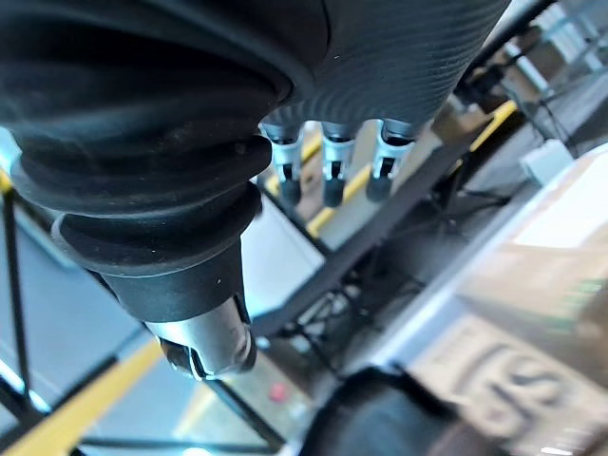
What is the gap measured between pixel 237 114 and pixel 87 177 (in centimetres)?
2.9

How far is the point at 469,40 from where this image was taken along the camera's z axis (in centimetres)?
6.1

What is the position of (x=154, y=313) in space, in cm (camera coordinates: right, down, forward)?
(-4.6, 2.4, 9.3)

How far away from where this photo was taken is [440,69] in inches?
2.72

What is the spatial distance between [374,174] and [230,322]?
0.355 ft

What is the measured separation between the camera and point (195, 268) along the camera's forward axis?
8.6 centimetres

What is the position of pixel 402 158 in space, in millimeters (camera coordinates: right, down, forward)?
(50, -39, 137)

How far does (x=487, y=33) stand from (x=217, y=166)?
0.065m

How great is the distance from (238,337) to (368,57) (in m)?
0.100

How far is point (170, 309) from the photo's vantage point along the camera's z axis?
0.093m

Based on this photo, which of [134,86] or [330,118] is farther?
[330,118]

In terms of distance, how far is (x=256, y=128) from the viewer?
0.205 feet

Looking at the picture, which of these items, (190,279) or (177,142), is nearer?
(177,142)

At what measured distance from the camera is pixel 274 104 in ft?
0.196

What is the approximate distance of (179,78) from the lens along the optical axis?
0.146ft

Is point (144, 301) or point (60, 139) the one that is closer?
point (60, 139)

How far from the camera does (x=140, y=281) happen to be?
0.083 m

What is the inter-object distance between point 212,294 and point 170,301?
1.3 cm

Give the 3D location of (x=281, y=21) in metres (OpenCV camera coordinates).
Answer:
(-0.003, -0.035, 0.047)

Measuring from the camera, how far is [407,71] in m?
0.069

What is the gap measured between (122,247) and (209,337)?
0.048m
